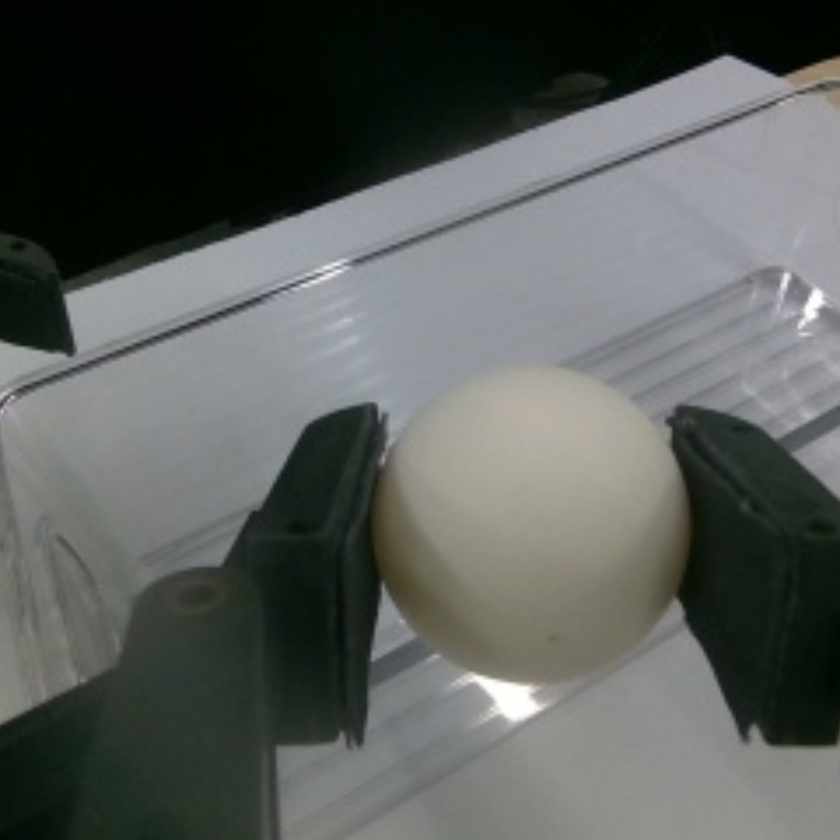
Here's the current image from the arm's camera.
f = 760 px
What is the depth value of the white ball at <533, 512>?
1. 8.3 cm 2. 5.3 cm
1.

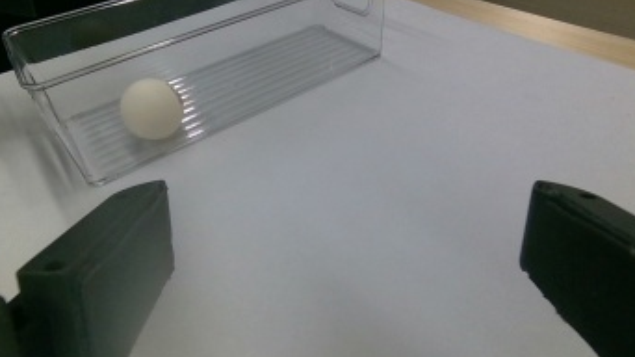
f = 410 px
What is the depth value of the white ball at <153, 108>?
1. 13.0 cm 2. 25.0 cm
2.

